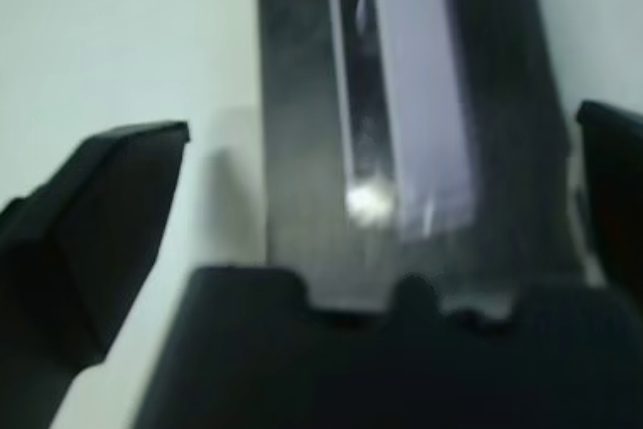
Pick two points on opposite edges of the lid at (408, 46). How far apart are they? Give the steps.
Actual size ≈ 6.0 cm
Edges: (261, 59), (544, 36)
Size in the image = √((544 - 261)² + (59 - 36)²) = 284 px
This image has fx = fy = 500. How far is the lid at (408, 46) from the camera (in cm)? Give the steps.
Depth = focal length · actual size / size in the image = 500 · 6.0 / 284 = 10.6 cm
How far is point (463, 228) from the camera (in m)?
0.094
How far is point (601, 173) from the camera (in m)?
0.098
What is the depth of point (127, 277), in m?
0.093
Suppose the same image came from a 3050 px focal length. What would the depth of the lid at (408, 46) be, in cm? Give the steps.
Depth = focal length · actual size / size in the image = 3050 · 6.0 / 284 = 64.4 cm
